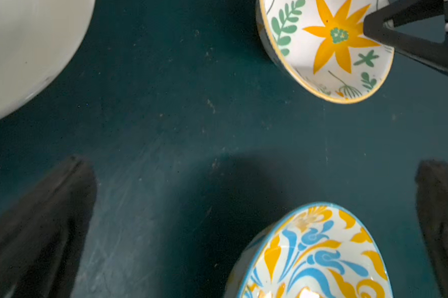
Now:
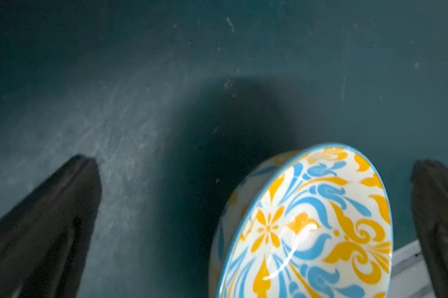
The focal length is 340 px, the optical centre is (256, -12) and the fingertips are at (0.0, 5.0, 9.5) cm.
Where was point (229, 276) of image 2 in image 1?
out of view
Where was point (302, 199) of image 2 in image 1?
[302, 271]
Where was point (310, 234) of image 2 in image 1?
out of view
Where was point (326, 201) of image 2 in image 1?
[325, 269]
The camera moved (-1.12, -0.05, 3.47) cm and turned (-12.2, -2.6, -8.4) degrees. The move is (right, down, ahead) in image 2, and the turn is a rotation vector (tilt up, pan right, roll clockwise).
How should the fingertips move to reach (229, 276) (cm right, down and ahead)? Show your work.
Same point in image 1: out of view, so can't triangulate
Estimated depth ≈ 16.7 cm
Right of the camera ≈ -1.3 cm
Down from the camera ≈ 13.3 cm
Offset = (right, down, depth) - fingertips = (-1.3, 13.3, 16.7) - (0.0, 5.0, 9.5) = (-1.3, 8.3, 7.2) cm
Would the fingertips close on that exact spot? no
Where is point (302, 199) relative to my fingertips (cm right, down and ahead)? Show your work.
Same point in image 1: (302, 271)
Lens distortion: small, but non-square pixels can throw off triangulation
Estimated depth ≈ 21.6 cm
Right of the camera ≈ 3.0 cm
Down from the camera ≈ 12.6 cm
Offset = (right, down, depth) - fingertips = (3.0, 12.6, 21.6) - (0.0, 5.0, 9.5) = (3.0, 7.6, 12.1) cm
Would the fingertips close on that exact spot? no
